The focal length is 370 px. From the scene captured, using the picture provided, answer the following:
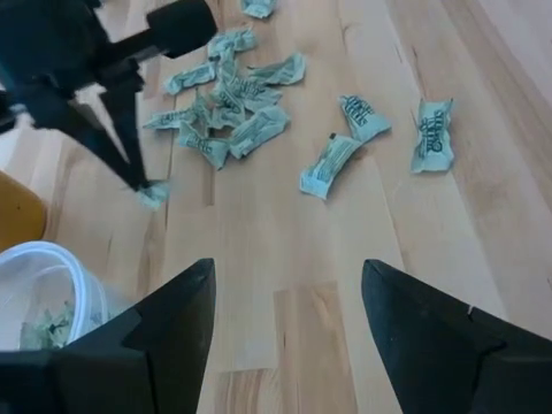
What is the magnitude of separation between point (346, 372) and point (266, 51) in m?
0.304

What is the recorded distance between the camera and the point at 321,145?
0.303 metres

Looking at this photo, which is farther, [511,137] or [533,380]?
[511,137]

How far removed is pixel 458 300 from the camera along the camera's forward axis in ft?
0.263

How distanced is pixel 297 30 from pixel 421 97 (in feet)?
0.507

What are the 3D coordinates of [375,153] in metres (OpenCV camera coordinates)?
(0.074, -0.040, 0.285)

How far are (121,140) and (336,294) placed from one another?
176 mm

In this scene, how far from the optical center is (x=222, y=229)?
0.290 meters

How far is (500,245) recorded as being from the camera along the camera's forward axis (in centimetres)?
23.0

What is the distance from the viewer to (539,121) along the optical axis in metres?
0.261

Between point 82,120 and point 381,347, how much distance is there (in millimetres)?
222

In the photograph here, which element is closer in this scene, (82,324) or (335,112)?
(82,324)

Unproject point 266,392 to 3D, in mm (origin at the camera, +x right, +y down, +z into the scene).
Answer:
(-6, 113, 225)

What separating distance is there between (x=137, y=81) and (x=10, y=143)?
30.6cm

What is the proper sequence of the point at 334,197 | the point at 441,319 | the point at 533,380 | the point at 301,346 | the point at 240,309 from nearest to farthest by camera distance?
the point at 533,380
the point at 441,319
the point at 301,346
the point at 240,309
the point at 334,197

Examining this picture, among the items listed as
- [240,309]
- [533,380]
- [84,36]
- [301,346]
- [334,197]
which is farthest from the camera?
[334,197]

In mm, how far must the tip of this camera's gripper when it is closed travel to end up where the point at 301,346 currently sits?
140

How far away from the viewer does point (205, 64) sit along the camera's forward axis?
1.257ft

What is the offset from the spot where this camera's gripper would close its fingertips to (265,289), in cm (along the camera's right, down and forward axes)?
(-1.2, 3.7, 14.8)

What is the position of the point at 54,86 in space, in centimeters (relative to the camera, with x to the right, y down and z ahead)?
(-13.4, -7.3, 21.8)

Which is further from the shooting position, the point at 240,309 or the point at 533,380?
the point at 240,309

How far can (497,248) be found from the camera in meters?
0.229

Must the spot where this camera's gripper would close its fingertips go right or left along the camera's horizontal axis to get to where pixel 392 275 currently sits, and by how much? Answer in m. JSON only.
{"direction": "right", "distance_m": 0.025}

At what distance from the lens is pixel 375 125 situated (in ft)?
0.948

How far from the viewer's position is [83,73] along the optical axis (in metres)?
0.227

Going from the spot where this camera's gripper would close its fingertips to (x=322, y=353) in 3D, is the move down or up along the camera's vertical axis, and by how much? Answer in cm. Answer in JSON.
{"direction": "down", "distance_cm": 6.9}

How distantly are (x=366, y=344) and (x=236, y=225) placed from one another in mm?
126
